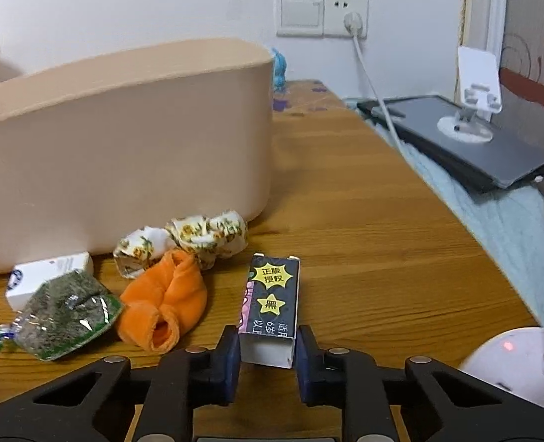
(1) depth from camera for the black box at (273, 311)
Measure in centimeters. No need to be exact.
Solution: 14cm
(2) depth from camera for the orange cloth at (163, 303)
Measure in centimeters. No need to be exact.
Solution: 18cm
(3) depth from camera for the spot at pixel (346, 113)
Measure in centimeters. No need to be exact.
Solution: 49cm
(4) depth from camera for the spot at pixel (244, 98)
Measure in centimeters. No need to be exact.
Solution: 20cm
(5) depth from camera for the spot at pixel (162, 329)
Measure in centimeters. No need to be exact.
Solution: 18cm
(6) depth from camera for the spot at pixel (153, 407)
Measure in centimeters. No need to be exact.
Solution: 7cm
(7) From the camera, how far is the spot at pixel (505, 375), in centimeters? No need to be exact.
Solution: 13cm
(8) Give me the range from the camera to the spot at pixel (521, 428). Measure in centimeters. No need to be exact.
Solution: 5cm
